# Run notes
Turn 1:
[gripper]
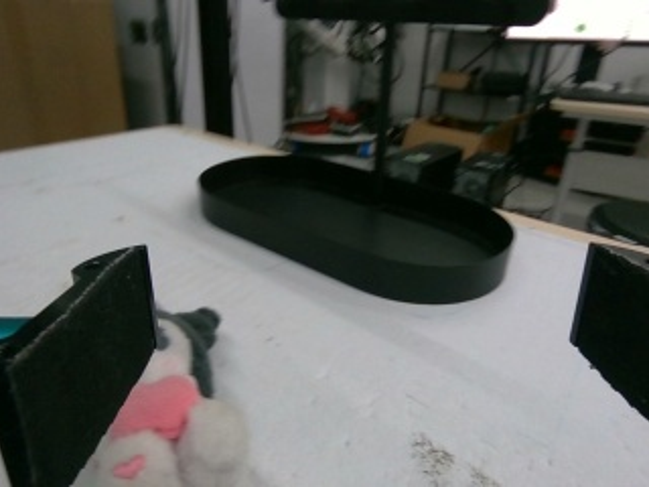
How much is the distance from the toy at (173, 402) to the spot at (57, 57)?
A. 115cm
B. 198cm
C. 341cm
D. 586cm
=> B.
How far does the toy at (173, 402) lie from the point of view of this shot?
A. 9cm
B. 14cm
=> B.
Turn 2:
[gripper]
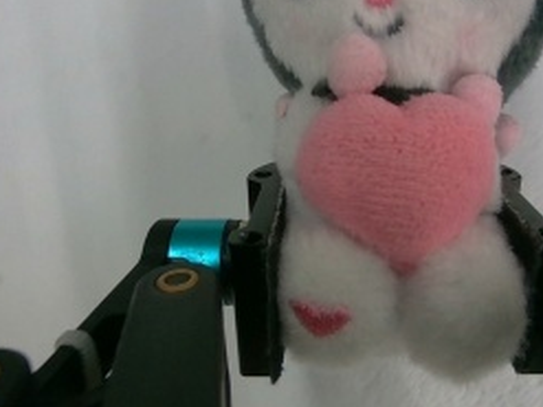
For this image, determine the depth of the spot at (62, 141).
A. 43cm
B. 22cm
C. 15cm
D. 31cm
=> C.
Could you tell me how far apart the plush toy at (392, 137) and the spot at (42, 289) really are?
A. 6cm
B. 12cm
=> B.
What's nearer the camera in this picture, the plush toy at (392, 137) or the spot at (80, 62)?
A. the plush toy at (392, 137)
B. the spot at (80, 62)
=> A.
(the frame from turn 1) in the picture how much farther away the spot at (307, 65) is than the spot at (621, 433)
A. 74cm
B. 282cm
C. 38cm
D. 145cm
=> B.
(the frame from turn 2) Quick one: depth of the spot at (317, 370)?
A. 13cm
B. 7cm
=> A.
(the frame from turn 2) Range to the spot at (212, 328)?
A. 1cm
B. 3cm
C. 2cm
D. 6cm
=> D.
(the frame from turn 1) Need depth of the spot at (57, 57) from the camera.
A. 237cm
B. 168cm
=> B.
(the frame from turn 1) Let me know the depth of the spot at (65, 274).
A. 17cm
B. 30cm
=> B.
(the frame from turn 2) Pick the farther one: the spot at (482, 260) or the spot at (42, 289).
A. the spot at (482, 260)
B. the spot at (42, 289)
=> B.
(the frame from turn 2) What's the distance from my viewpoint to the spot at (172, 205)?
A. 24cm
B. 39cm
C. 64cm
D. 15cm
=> D.
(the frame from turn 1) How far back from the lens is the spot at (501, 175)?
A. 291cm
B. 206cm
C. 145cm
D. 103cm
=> B.
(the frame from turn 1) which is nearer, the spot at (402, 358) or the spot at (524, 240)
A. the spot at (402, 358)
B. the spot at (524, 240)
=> A.
